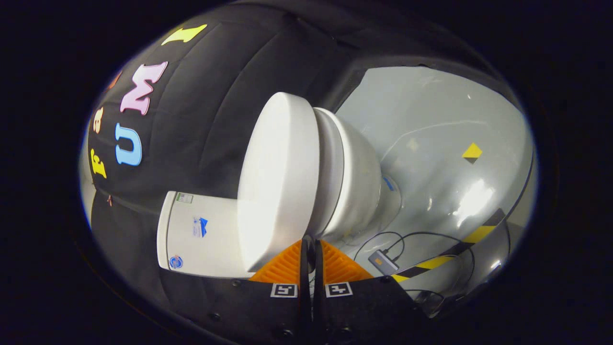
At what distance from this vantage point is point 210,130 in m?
0.734

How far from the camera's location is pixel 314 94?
0.918m

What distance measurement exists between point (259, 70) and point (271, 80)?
0.364ft

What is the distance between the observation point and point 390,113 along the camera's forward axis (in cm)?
62.5

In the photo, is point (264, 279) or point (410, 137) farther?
point (410, 137)

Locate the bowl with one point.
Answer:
(354, 182)

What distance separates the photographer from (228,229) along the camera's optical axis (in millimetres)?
460

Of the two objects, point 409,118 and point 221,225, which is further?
point 409,118

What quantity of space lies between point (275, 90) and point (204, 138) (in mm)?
539

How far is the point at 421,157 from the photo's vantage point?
1.484 ft

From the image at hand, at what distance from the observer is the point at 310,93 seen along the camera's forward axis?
0.898 m

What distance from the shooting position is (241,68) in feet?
1.863

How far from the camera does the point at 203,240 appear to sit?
367 millimetres

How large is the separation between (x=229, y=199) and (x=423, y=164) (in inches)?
30.32

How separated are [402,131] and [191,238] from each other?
3.081 feet

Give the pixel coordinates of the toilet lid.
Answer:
(278, 177)

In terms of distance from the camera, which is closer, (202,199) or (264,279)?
(264,279)

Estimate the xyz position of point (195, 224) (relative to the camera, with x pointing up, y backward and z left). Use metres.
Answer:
(-0.200, -0.393, 0.403)

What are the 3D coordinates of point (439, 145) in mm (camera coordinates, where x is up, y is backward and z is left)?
(119, -393, -460)
